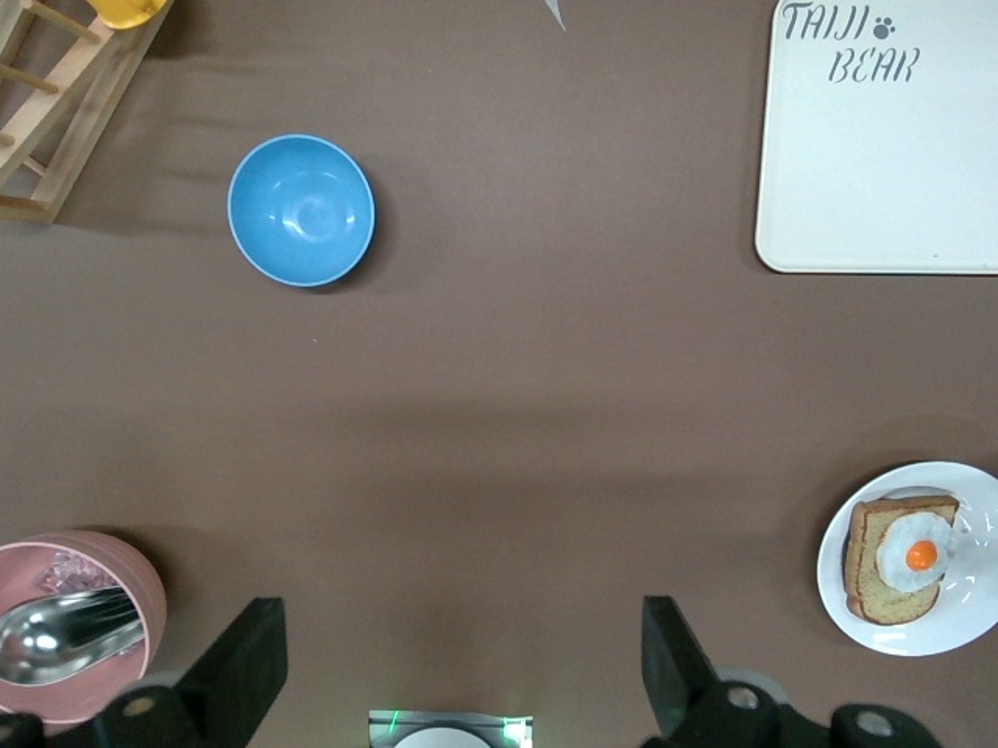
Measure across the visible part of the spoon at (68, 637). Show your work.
Real size ≈ 8.2 cm
Edge pixels: (60, 596), (76, 674)
Apparent size = √((76 - 60)² + (674 - 596)²) = 80 px
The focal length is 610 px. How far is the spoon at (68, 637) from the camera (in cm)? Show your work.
Depth = focal length × real size / apparent size = 610 × 8.2 / 80 = 62.5 cm
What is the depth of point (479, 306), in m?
0.609
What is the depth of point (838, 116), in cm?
57.1
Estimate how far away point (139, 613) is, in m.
0.580
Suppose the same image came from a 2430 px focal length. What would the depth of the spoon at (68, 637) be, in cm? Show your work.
Depth = focal length × real size / apparent size = 2430 × 8.2 / 80 = 249.1 cm
